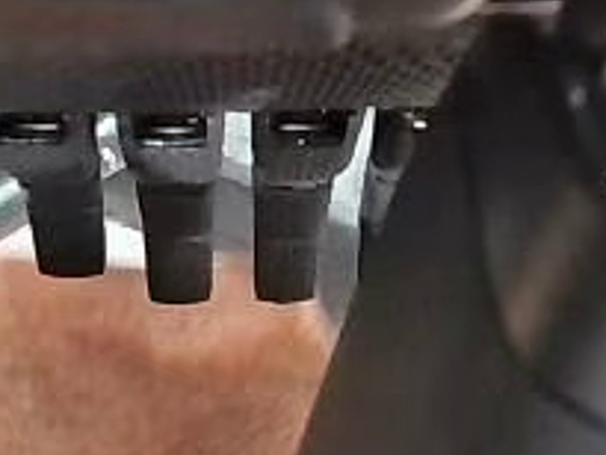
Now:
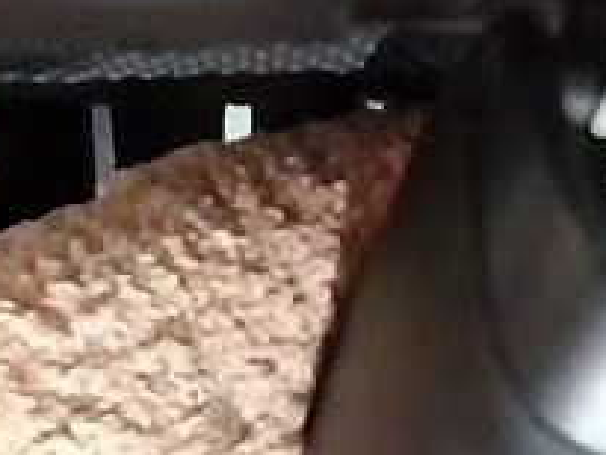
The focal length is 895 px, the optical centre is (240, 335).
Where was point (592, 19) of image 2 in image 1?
on the gripper
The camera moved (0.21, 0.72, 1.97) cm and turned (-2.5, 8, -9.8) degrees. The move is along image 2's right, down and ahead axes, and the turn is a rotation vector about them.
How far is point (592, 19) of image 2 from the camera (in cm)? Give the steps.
Same point in image 1: it moves with the camera, so can't triangulate
Depth ≈ 6.0 cm
